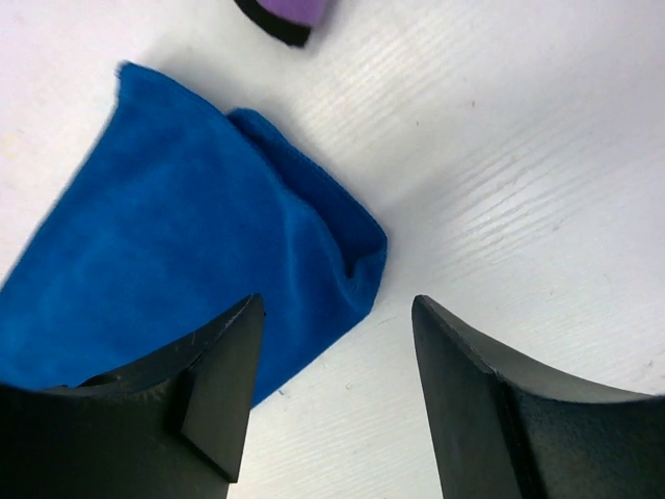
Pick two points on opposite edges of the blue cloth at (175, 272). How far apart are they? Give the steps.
Real size ~ 17.4 cm
Opposite edges: (55, 207), (322, 351)
Apparent size = sqrt((322 - 55)**2 + (351 - 207)**2) = 303 px
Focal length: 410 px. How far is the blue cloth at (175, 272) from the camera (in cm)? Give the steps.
Distance from the camera = focal length * real size / apparent size = 410 * 17.4 / 303 = 23.5 cm
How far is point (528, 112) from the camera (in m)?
0.179
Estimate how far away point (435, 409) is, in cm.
11.5
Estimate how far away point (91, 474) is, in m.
0.054
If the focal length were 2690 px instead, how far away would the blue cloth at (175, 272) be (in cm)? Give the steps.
Distance from the camera = focal length * real size / apparent size = 2690 * 17.4 / 303 = 154.5 cm
